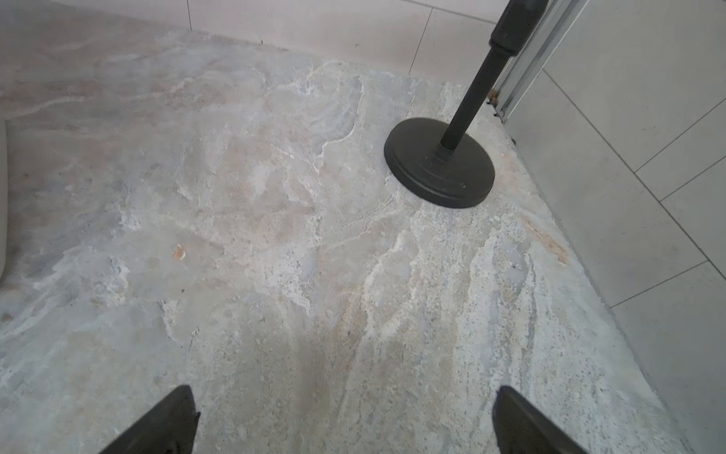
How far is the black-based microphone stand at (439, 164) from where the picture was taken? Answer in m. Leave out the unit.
0.29

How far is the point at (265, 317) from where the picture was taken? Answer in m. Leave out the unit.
0.19

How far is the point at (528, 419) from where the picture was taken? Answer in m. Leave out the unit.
0.08

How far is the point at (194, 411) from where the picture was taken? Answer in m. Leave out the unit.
0.08

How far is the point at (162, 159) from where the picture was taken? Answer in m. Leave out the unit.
0.24

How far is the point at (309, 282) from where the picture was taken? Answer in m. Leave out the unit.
0.21

